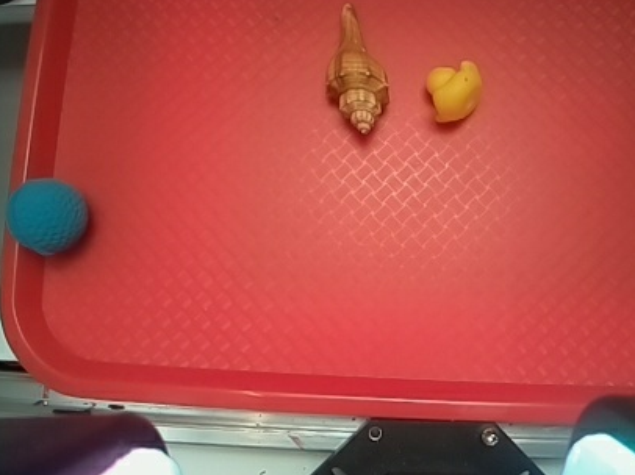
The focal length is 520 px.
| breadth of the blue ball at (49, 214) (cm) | 4.6 |
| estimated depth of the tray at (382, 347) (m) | 0.309 |
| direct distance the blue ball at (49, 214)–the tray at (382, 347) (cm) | 21.0 |
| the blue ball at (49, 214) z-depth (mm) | 294 |
